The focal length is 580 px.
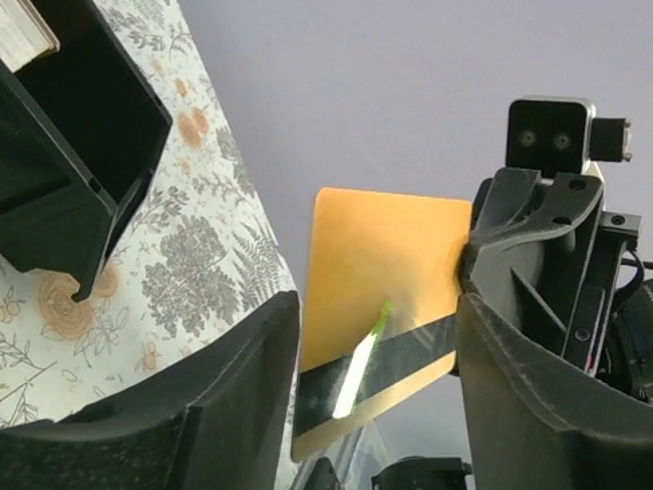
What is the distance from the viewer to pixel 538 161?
0.297 metres

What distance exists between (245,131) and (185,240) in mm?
281

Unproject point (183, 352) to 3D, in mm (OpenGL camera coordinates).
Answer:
(-108, -83, -458)

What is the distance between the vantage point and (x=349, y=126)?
733mm

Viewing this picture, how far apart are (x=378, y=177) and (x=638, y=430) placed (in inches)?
27.12

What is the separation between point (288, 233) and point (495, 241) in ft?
1.991

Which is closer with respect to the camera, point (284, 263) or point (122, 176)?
point (122, 176)

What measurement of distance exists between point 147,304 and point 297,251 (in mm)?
360

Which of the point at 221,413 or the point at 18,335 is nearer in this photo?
the point at 221,413

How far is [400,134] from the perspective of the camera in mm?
722

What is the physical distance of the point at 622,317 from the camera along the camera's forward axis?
0.965 ft

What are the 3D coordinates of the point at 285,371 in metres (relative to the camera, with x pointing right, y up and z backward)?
(-0.009, -0.028, -0.129)

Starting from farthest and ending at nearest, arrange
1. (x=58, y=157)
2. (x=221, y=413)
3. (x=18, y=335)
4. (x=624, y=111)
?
(x=624, y=111) → (x=18, y=335) → (x=58, y=157) → (x=221, y=413)

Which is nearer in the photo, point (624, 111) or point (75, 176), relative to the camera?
point (75, 176)

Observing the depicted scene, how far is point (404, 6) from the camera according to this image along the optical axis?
68.6cm

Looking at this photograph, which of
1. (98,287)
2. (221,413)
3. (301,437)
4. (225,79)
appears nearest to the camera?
(221,413)

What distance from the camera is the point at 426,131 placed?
0.714 meters

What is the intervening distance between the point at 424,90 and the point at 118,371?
0.491m

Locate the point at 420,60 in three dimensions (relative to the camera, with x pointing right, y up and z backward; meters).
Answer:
(0.117, 0.227, -0.696)

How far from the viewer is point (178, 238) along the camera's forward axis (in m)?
0.511

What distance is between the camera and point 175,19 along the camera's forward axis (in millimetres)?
669

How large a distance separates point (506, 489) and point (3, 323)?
0.303 m

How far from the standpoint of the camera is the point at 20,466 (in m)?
0.043
